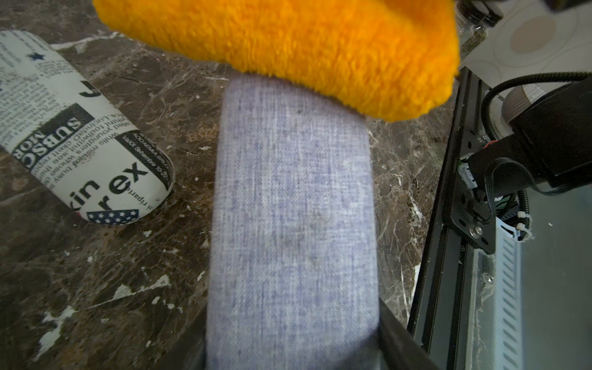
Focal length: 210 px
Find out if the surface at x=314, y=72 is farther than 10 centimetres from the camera No
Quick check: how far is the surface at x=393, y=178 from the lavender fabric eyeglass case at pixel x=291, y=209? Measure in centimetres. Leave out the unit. 22.7
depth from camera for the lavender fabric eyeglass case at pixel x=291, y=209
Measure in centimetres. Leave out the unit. 6.9
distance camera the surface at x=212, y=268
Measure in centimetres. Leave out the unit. 6.6
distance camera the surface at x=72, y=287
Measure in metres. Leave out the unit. 0.128
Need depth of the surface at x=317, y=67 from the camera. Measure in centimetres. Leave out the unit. 6.7
